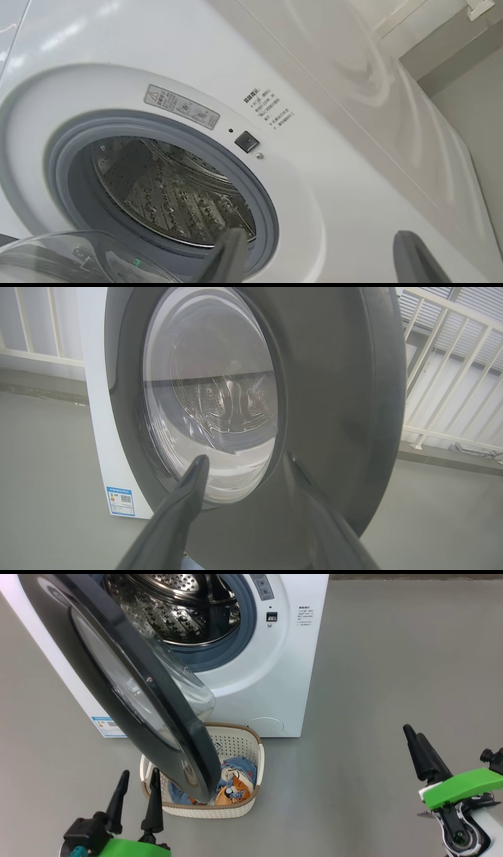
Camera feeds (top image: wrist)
Please tell me the depth of point (416, 192) as seen from the camera. approximately 43.9 cm
Which lies at the greater depth: point (473, 147) or point (131, 235)? point (473, 147)
Estimate the distance between the camera and point (232, 107). approximately 40.1 cm
Can you tell how far point (265, 43) is from the camera? approximately 38.3 cm
Judging from the image, how far is point (473, 147) from point (232, 107)? approximately 66.3 cm
Looking at this photo, what's the depth of point (406, 85)? approximately 69.6 cm
Can you estimate how far point (406, 85) is from point (364, 183)? approximately 36.5 cm
